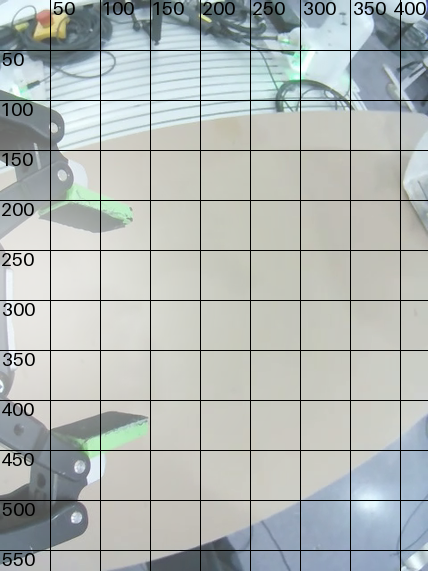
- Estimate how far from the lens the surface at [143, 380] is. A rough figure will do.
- 387 millimeters.
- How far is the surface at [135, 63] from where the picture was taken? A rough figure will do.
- 618 millimeters.
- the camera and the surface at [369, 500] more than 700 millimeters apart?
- Yes.
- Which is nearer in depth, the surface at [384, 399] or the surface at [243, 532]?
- The surface at [384, 399].
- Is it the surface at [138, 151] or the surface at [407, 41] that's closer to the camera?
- The surface at [138, 151].
